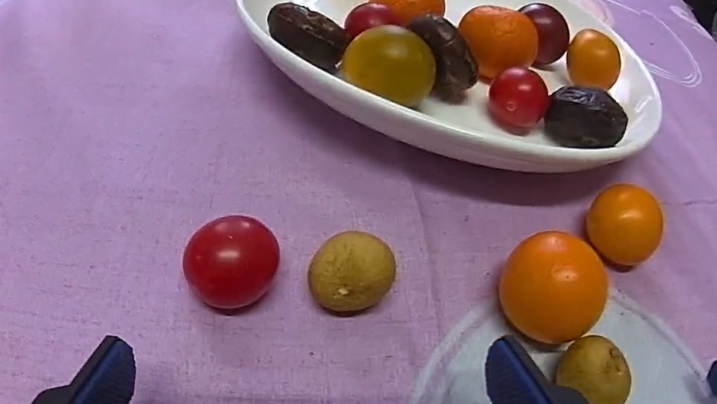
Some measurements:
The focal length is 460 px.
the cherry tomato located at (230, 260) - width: 3 cm
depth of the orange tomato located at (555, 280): 13 cm
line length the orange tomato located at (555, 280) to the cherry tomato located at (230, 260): 10 cm
